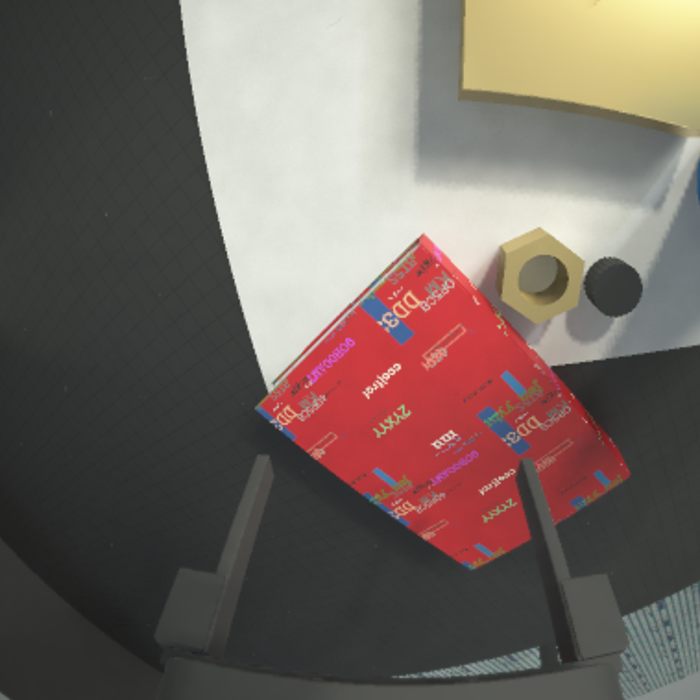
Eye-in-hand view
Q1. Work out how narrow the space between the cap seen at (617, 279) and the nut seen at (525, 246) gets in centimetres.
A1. 0.9 cm

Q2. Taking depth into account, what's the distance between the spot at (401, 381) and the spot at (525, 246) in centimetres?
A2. 8.7 cm

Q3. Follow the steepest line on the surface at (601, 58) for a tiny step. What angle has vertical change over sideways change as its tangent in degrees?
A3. 0°

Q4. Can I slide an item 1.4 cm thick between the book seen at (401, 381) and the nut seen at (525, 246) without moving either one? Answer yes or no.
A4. no

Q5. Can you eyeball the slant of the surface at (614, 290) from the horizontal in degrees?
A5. 0°

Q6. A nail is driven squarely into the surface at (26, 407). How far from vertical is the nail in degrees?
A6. 0°

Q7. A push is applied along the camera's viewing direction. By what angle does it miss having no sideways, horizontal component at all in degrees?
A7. 28°

